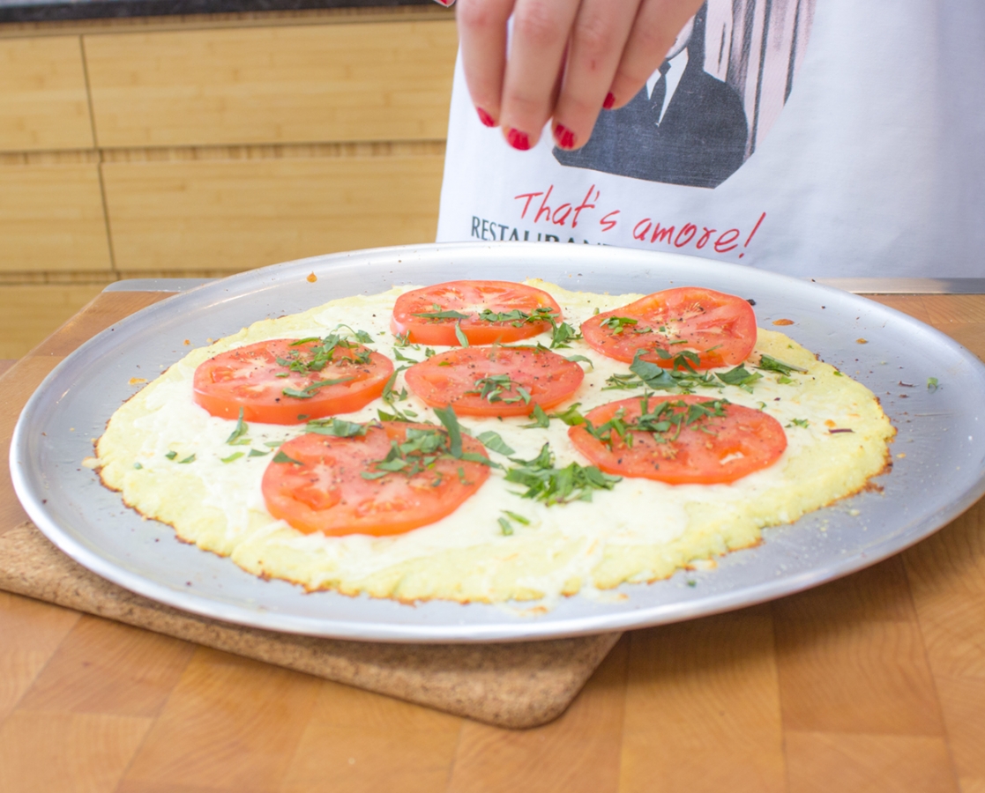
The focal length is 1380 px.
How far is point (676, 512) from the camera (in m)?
0.473
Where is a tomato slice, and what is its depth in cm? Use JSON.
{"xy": [380, 496], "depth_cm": 47.4}
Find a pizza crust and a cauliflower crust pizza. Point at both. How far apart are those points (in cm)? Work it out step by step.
Pizza crust: pixel (474, 536), depth ≈ 46.4 cm
Cauliflower crust pizza: pixel (493, 440), depth ≈ 51.8 cm
Offset across the image ≈ 3.1 cm
Depth offset = 51.8 - 46.4 = 5.4 cm
Straight-line distance = √(offset across the image² + depth offset²) = √(3.1² + 5.4²) = 6.2 cm
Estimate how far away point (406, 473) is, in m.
0.485
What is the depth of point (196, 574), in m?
0.453
